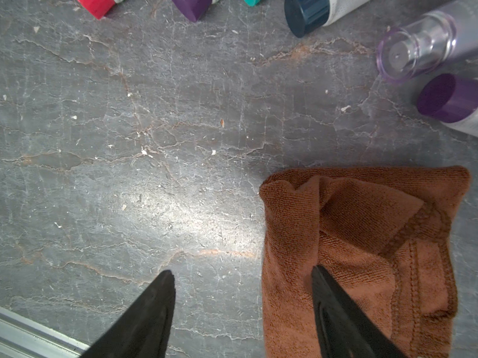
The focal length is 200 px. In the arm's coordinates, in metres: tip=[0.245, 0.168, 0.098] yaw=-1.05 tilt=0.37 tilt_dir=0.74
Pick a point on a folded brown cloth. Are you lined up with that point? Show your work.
Folded brown cloth: at (361, 242)
Where the gripper would land: (250, 224)
Error right in the picture ≈ 0.073 m
Error up in the picture ≈ 0.009 m, after correcting for the viewing angle (in raw pixels, the point is below the landing spot)
Picture right, in the arm's axes = (cos(yaw), sin(yaw)) = (cos(-1.05), sin(-1.05)) = (0.498, -0.867)
Picture up, in the arm's axes = (-sin(yaw), cos(yaw)) = (0.867, 0.498)
Move = error right × picture right + error up × picture up = 0.073 × (0.498, -0.867) + 0.009 × (0.867, 0.498) = (0.044, -0.059) m
Target = tip + move = (0.245, 0.168) + (0.044, -0.059) = (0.289, 0.109) m
Distance to move = √(0.044² + (-0.059)²) = 0.074 m
Lined up (within 0.02 m)? 0.074 ≥ 0.02, so no
